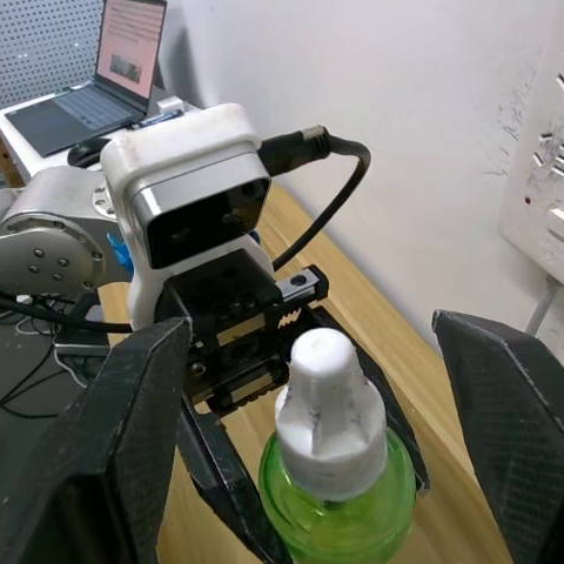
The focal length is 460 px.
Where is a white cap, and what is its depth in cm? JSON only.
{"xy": [330, 425], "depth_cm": 10.4}
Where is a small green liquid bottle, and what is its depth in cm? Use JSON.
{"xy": [336, 470], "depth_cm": 10.7}
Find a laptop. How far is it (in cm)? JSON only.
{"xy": [114, 100], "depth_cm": 95.6}
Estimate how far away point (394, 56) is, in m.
0.380
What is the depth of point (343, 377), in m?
0.100
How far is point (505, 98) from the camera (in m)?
0.289
